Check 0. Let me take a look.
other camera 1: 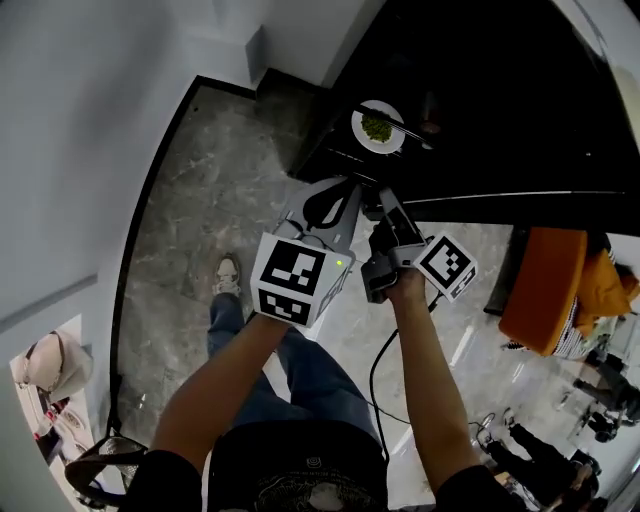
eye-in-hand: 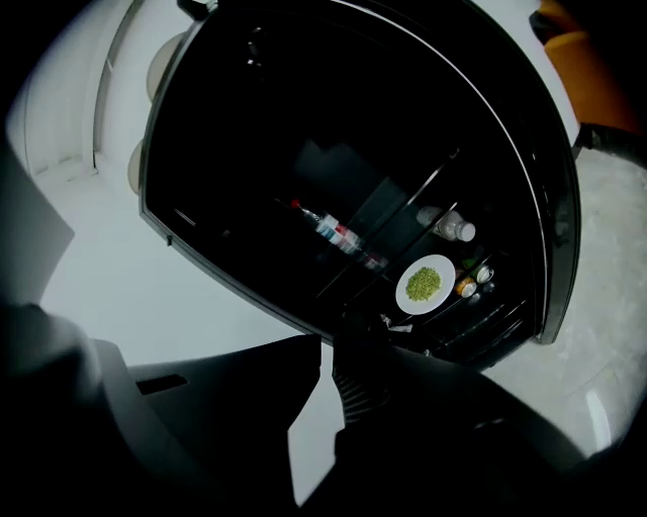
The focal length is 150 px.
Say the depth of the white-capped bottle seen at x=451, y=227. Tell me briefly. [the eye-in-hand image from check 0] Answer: Looks like 10.3 inches.
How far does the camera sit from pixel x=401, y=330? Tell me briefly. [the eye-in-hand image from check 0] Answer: Depth: 13.4 inches.
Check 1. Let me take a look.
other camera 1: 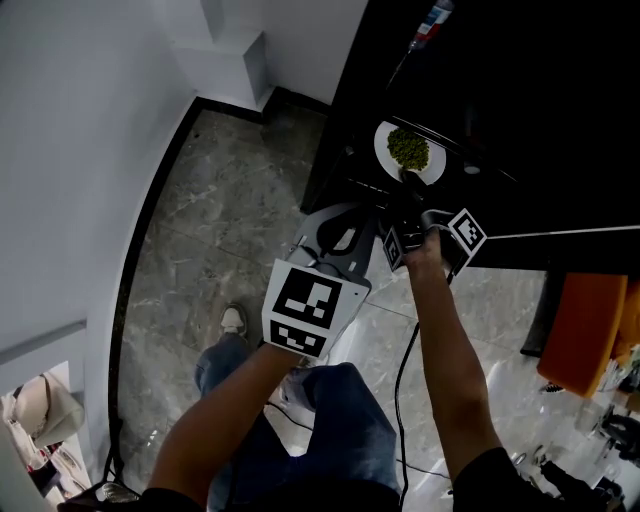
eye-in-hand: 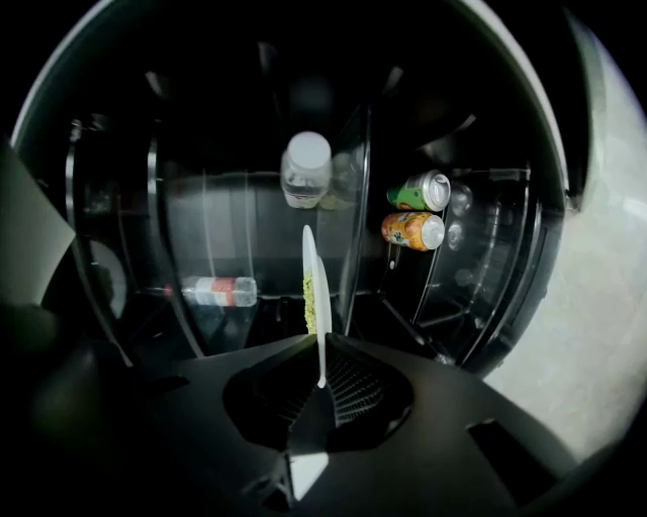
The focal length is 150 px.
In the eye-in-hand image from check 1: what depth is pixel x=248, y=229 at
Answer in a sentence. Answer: The depth is 11.4 inches.
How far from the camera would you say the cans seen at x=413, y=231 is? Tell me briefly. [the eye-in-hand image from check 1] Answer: Estimated at 8.5 inches.
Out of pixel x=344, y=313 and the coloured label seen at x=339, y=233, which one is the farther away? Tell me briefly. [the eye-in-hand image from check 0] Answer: the coloured label seen at x=339, y=233
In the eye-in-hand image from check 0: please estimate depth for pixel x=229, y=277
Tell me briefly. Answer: 8.3 inches, roughly.
